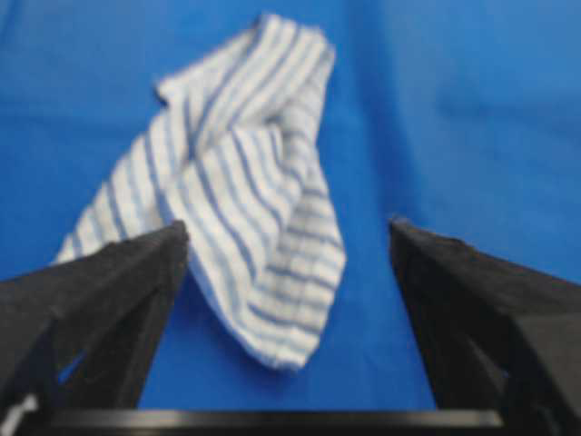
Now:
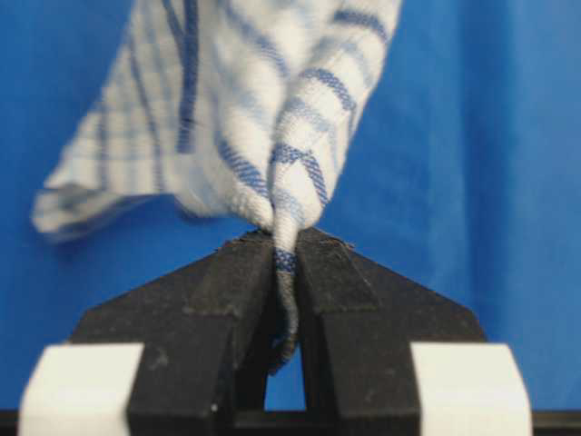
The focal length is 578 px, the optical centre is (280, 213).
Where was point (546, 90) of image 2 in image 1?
[441, 186]
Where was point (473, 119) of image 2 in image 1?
[387, 209]
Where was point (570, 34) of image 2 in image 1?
[454, 146]
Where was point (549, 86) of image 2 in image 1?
[444, 183]
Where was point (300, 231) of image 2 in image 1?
moved
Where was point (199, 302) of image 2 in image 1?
on the gripper
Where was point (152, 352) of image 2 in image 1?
on the gripper
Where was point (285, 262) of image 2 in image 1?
moved
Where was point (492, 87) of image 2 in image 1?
[399, 186]
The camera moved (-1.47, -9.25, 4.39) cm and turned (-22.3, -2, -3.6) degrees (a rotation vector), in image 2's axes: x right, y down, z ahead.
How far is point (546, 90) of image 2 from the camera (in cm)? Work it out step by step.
Match in image 1: (441, 186)
Lens distortion: small
Corrected for the turn = (441, 186) rotated by (22.3, 2, 3.6) degrees = (489, -45)
Disparity in y = -45 − 90 = -135 px
Pixels from centre = -45 − 213 = -258 px
Depth = (focal length × move down − pixels from centre × move ahead) ÷ disparity = (578 × (-9.25) − (-258) × 4.39) ÷ (-135) = (-5346.5 − (-1132.62)) ÷ (-135) = -4213.88 ÷ (-135) = 31.2 cm
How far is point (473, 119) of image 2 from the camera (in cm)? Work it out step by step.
Match in image 1: (387, 209)
Lens distortion: small
Corrected for the turn = (387, 209) rotated by (22.3, 2, 3.6) degrees = (426, -21)
Disparity in y = -21 − 119 = -140 px
Pixels from centre = -21 − 213 = -234 px
Depth = (focal length × move down − pixels from centre × move ahead) ÷ disparity = (578 × (-9.25) − (-234) × 4.39) ÷ (-140) = (-5346.5 − (-1027.26)) ÷ (-140) = -4319.24 ÷ (-140) = 30.9 cm
